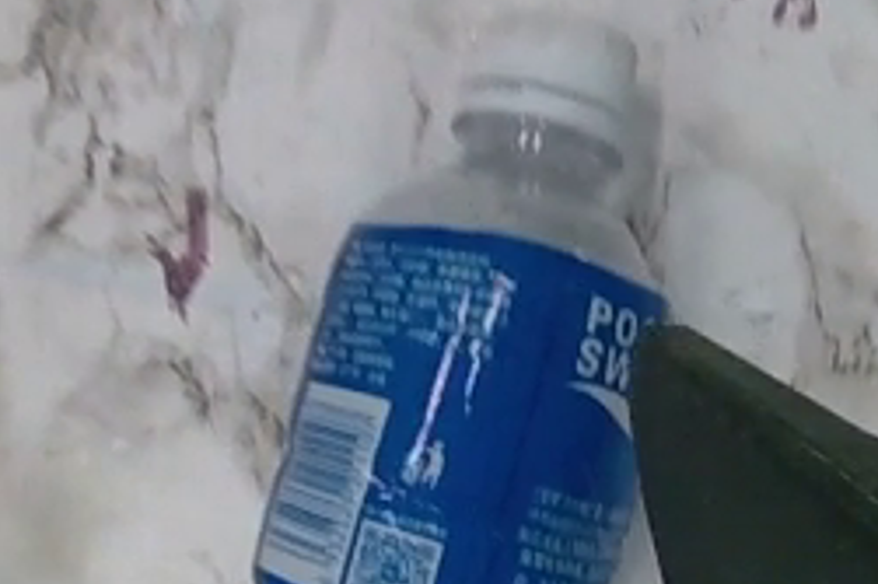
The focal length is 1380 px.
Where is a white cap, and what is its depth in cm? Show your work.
Position in the image: (543, 64)
Edge pixels: (472, 53), (638, 95)
Apparent span = sqrt((638 - 472)**2 + (95 - 53)**2) = 171 px
Physical span ~ 3.3 cm
Distance from the camera = focal length * physical span / apparent span = 1380 * 3.3 / 171 = 26.6 cm
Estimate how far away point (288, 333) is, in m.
0.297
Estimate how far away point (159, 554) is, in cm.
30.1
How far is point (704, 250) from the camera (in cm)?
26.9
